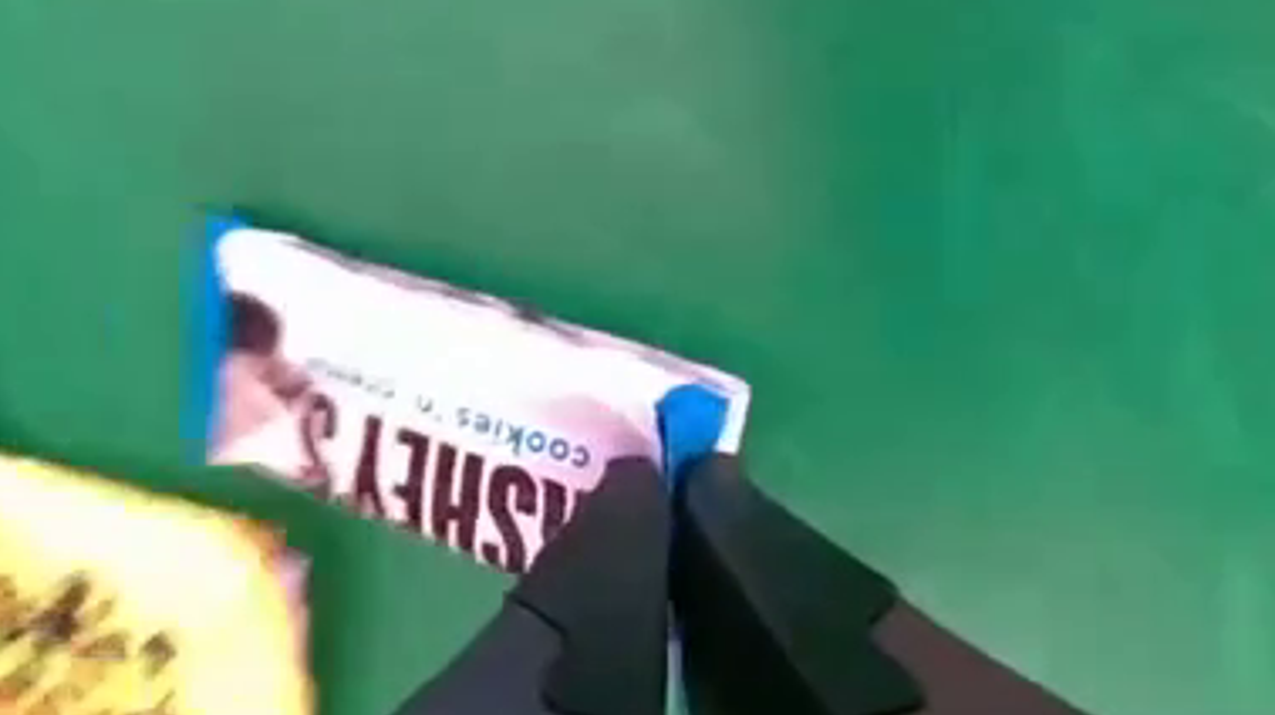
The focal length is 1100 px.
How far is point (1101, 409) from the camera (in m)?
0.125
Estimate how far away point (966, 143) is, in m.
0.123
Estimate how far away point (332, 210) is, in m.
0.142
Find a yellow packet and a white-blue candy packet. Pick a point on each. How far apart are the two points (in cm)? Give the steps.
Yellow packet: pixel (96, 602), depth ≈ 14.6 cm
White-blue candy packet: pixel (440, 406), depth ≈ 13.8 cm
Gap in the image plane ≈ 5.4 cm
Depth gap = 14.6 − 13.8 = 0.8 cm
Distance = √(gap in the image plane² + depth gap²) = √(5.4² + 0.8²) = 5.5 cm
